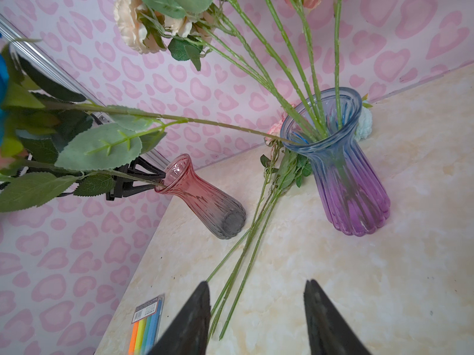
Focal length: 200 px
Rebuilding this photo as paper cutout layers, should the red vase at (x=219, y=211) be placed in front of the purple-blue vase at (x=355, y=200)?
No.
If you had to point to where the stem at (x=337, y=98) is, would you point left or right of centre?
Right.
Suppose the stem at (x=337, y=98) and the red vase at (x=219, y=211) traded spots. Would the stem at (x=337, y=98) then be nearer the camera than the red vase at (x=219, y=211)?
No.
With pixel x growing to the right, is the purple-blue vase at (x=355, y=200)'s x-coordinate smaller or larger than the gripper's in the camera image?
Larger.
If I crop the image to keep only what lies left of the gripper, will the purple-blue vase at (x=355, y=200) still be in the crop?
No.
To widen the gap between the stem at (x=337, y=98) and the red vase at (x=219, y=211), which way in the picture should the stem at (x=337, y=98) be slid, left or right?
Right.
